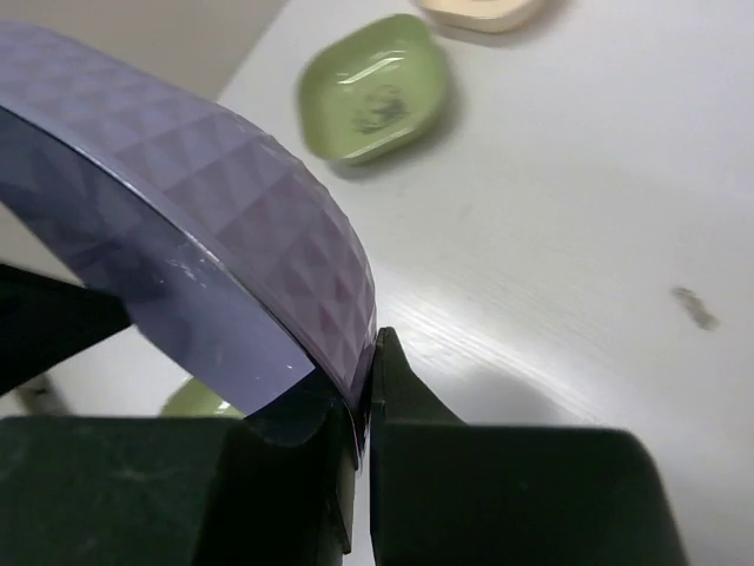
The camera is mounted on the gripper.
Input: Quick check: width of the green plate at (372, 91)?
Output: Roughly 14.6 cm.
